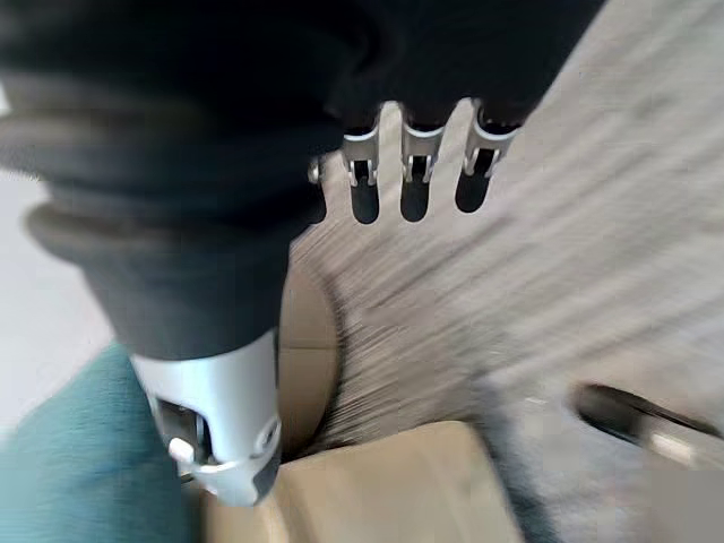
* **distance camera to pixel (714,414) (inches):** 17
* **pixel (511,439) camera distance (inches):** 23
* **range offset pixel (549,286) behind pixel (223,464) (inches):** 19
* **pixel (623,394) depth (from camera) (inches):** 20
* **estimated 3D distance, pixel (549,286) to pixel (609,191) (inches):** 7
* **farther of pixel (609,191) and pixel (320,302):** pixel (320,302)
